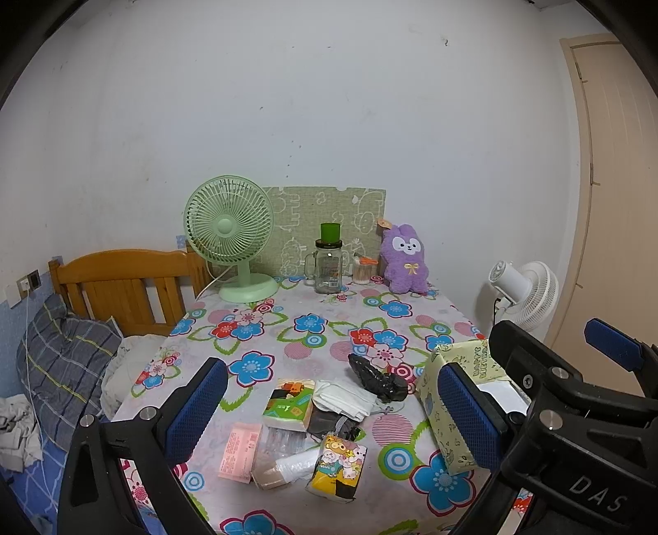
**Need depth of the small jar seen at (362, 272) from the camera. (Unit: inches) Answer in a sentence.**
The small jar seen at (362, 272) sits 29.5 inches from the camera.

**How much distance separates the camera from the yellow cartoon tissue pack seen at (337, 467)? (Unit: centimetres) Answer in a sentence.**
The camera sees the yellow cartoon tissue pack seen at (337, 467) at a depth of 21.8 centimetres.

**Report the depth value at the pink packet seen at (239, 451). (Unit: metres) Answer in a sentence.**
Measured from the camera, the pink packet seen at (239, 451) is 0.250 metres away.

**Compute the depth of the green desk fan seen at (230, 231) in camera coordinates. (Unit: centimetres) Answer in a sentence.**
Measured from the camera, the green desk fan seen at (230, 231) is 51.9 centimetres away.

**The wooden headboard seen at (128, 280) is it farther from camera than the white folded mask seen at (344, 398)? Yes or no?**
yes

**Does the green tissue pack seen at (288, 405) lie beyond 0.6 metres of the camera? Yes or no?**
no

